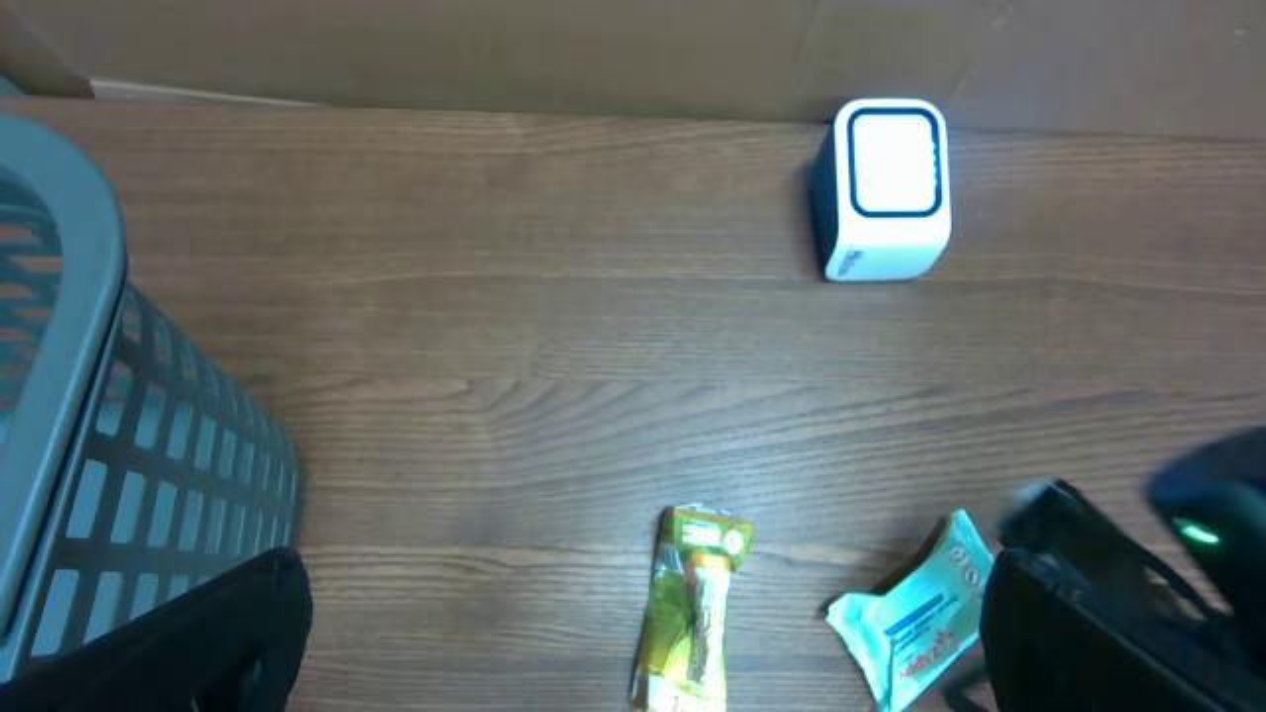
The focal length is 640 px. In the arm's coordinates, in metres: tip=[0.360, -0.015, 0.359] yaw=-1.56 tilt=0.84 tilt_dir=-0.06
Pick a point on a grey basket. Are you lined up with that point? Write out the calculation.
Grey basket: pixel (151, 487)
Where the gripper would land if lowered vertically: (593, 607)
Offset right in the image ≈ -0.185 m
Offset up in the image ≈ 0.042 m
Image right, in the arm's axes = (cos(yaw), sin(yaw)) = (cos(-1.56), sin(-1.56)) = (0.011, -1.000)
Image up, in the arm's axes = (-sin(yaw), cos(yaw)) = (1.000, 0.011)
Move = offset right × image right + offset up × image up = -0.185 × (0.011, -1.000) + 0.042 × (1.000, 0.011) = (0.040, 0.185) m
Goal = tip + move = (0.360, -0.015) + (0.040, 0.185) = (0.400, 0.170) m
Distance to move = √(0.040² + 0.185²) = 0.189 m
Lined up (within 0.02 m)? 0.189 ≥ 0.02, so no
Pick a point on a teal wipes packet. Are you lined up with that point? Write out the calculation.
Teal wipes packet: pixel (906, 629)
Where the gripper would land if lowered vertically: (593, 607)
Offset right in the image ≈ 0.213 m
Offset up in the image ≈ -0.014 m
Image right, in the arm's axes = (cos(yaw), sin(yaw)) = (cos(-1.56), sin(-1.56)) = (0.011, -1.000)
Image up, in the arm's axes = (-sin(yaw), cos(yaw)) = (1.000, 0.011)
Move = offset right × image right + offset up × image up = 0.213 × (0.011, -1.000) + (-0.014) × (1.000, 0.011) = (-0.012, -0.213) m
Goal = tip + move = (0.360, -0.015) + (-0.012, -0.213) = (0.348, -0.228) m
Distance to move = √((-0.012)² + (-0.213)²) = 0.213 m
Lined up (within 0.02 m)? 0.213 ≥ 0.02, so no
